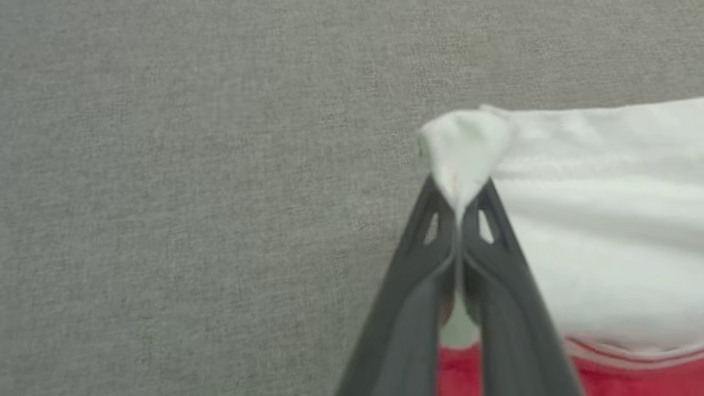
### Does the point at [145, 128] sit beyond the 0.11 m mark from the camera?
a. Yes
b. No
a

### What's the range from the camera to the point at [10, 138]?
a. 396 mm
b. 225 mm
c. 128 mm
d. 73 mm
b

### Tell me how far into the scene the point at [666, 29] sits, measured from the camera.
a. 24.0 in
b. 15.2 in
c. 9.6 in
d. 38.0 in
c

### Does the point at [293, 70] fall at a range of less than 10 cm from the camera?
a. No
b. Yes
a

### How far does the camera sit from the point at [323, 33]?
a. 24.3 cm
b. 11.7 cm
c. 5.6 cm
a

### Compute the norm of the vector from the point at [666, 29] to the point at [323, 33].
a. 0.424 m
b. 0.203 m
b

